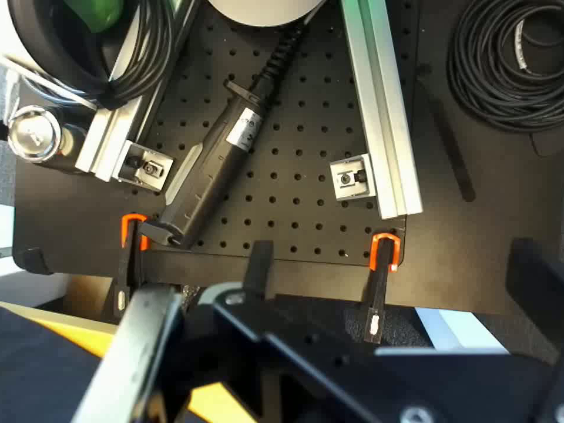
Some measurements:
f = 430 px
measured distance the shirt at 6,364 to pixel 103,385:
55.0 cm
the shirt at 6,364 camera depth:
53.3 cm
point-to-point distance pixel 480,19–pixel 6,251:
86.0 cm
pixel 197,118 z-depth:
46.2 cm
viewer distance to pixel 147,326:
10.4 cm
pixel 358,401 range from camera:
7.1 cm
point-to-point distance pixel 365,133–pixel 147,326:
32.3 cm
